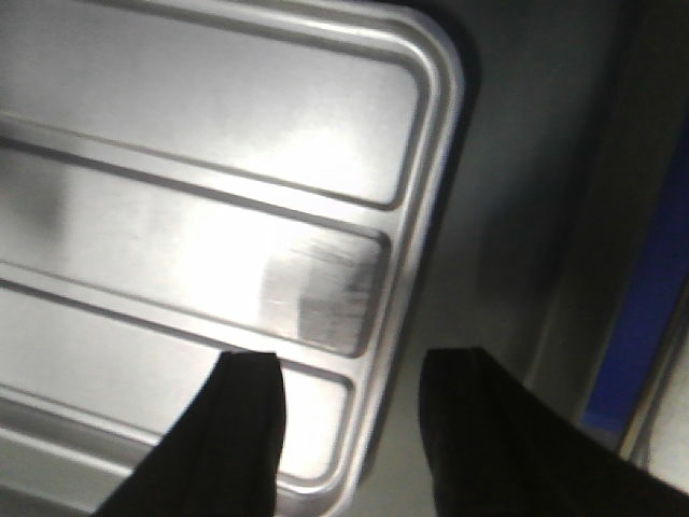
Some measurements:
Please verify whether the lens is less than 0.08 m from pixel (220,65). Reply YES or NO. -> NO.
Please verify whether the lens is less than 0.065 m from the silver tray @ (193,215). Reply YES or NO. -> NO.
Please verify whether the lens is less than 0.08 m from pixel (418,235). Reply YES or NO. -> NO.
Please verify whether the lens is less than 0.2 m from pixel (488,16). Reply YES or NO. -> YES.
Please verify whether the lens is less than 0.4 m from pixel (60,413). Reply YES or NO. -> YES.
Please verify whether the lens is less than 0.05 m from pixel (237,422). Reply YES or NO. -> NO.
